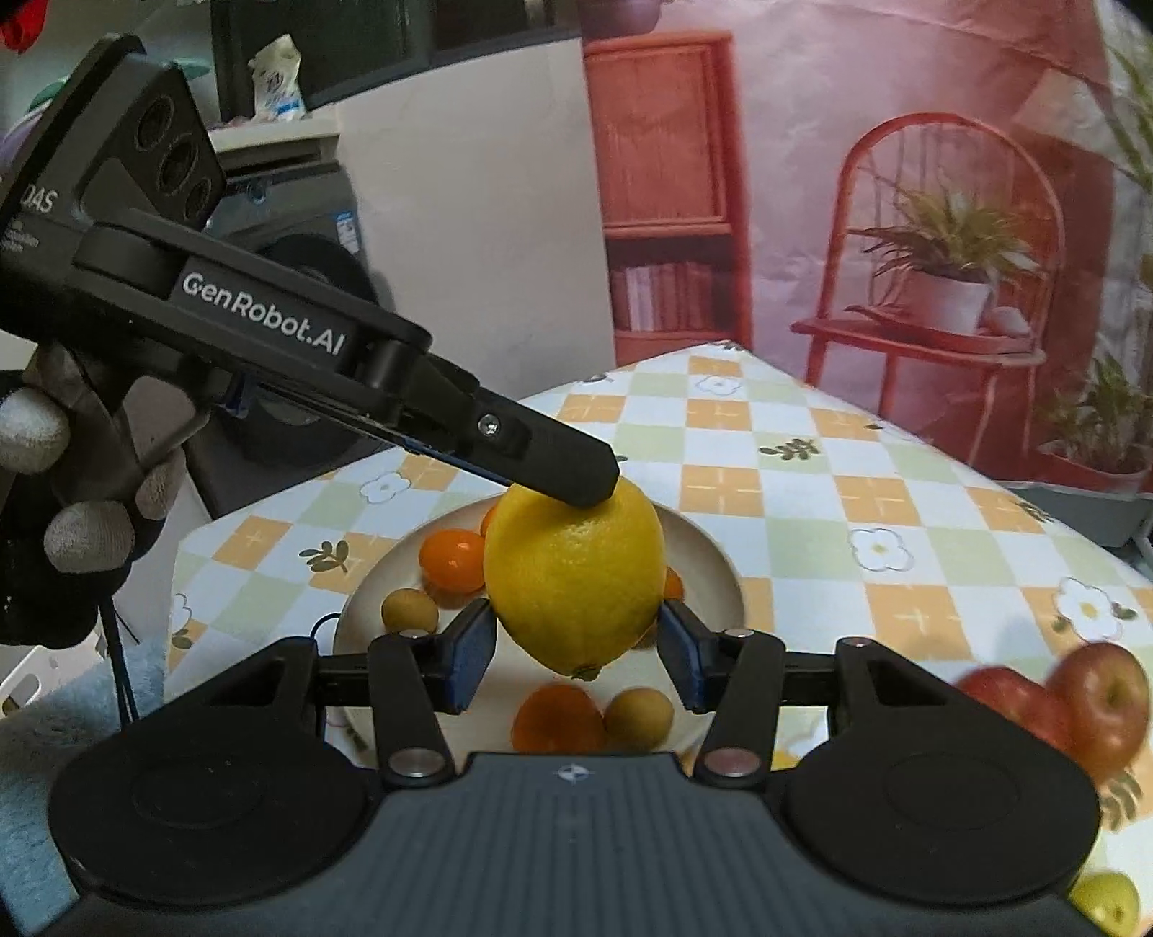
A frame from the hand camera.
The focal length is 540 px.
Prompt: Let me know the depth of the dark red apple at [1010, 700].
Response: 0.13m

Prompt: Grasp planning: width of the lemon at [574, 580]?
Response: 0.05m

